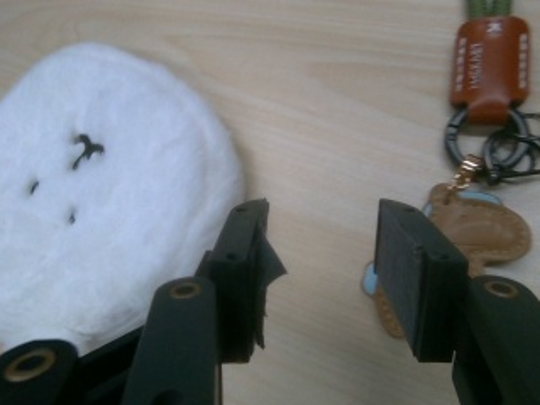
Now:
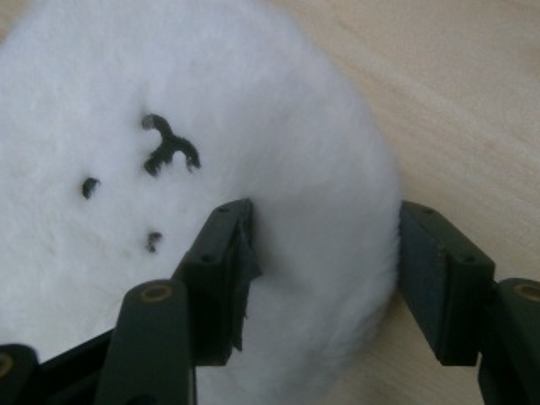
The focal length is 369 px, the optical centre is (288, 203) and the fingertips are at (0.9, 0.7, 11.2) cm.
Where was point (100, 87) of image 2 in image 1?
[48, 122]
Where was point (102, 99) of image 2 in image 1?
[48, 129]
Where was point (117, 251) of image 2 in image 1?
[48, 224]
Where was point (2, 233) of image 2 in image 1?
out of view
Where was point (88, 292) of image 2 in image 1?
[23, 253]
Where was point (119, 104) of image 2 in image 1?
[58, 129]
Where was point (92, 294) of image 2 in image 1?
[25, 254]
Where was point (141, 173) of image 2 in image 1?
[67, 169]
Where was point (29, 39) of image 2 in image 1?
[7, 104]
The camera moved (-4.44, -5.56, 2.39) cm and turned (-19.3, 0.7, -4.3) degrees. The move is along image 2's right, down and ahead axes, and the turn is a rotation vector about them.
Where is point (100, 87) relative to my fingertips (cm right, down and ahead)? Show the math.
In image 1: (48, 122)
Lens distortion: small
With the camera's turn undone = (48, 122) rotated by (19.3, -0.7, 4.3) degrees = (16, -49)
Shift in y = -49 - 87 = -136 px
Pixels from centre = -49 - 203 = -252 px
Depth = (focal length * move down - pixels from centre * move ahead) / shift = (369 * (-5.56) - (-252) * 2.39) / (-136) = (-2051.64 - (-602.28)) / (-136) = -1449.36 / (-136) = 10.7 cm
Right of the camera = (x - centre x) * depth / focal length = (100 - 288) * 10.7 / 369 = -5.5 cm
Down from the camera = (y - centre y) * depth / focal length = (87 - 203) * 10.7 / 369 = -3.4 cm
From the fingertips = (right, down, depth) - fingertips = (-5.5, -3.4, 10.7) - (0.9, 0.7, 11.2) = (-6.4, -4.1, -0.5) cm
Between the fingers? no
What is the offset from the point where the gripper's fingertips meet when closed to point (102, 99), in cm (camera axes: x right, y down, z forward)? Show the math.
In image 1: (48, 129)
Lens distortion: small
With the camera's turn undone = (48, 129) rotated by (19.3, -0.7, 4.3) degrees = (17, -39)
Shift in y = -39 - 99 = -138 px
Pixels from centre = -39 - 203 = -242 px
Depth = (focal length * move down - pixels from centre * move ahead) / shift = (369 * (-5.56) - (-242) * 2.39) / (-138) = (-2051.64 - (-578.38)) / (-138) = -1473.26 / (-138) = 10.7 cm
Right of the camera = (x - centre x) * depth / focal length = (102 - 288) * 10.7 / 369 = -5.4 cm
Down from the camera = (y - centre y) * depth / focal length = (99 - 203) * 10.7 / 369 = -3.0 cm
From the fingertips = (right, down, depth) - fingertips = (-5.4, -3.0, 10.7) - (0.9, 0.7, 11.2) = (-6.3, -3.7, -0.5) cm
Between the fingers? no
